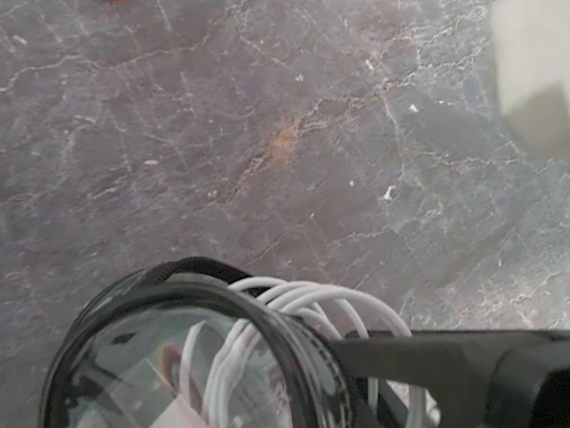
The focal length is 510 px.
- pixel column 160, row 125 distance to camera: 0.195 m
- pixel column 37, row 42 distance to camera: 0.184 m
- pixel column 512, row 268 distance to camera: 0.259 m
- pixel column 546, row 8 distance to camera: 0.097 m
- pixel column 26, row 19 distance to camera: 0.184 m
